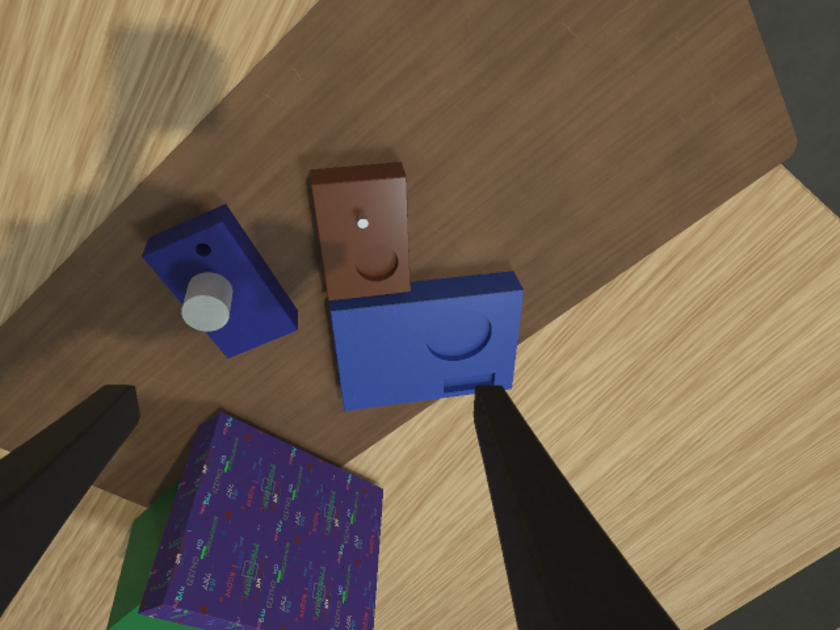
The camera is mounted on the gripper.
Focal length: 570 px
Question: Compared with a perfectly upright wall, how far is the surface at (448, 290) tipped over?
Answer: 0°

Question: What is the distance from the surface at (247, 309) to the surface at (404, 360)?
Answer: 11 cm

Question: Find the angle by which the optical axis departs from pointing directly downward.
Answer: 39°

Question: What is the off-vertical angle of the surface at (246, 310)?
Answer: 90°

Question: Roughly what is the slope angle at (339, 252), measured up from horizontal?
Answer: 0°

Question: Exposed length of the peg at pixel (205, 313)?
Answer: 2 cm

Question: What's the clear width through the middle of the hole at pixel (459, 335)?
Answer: 4 cm

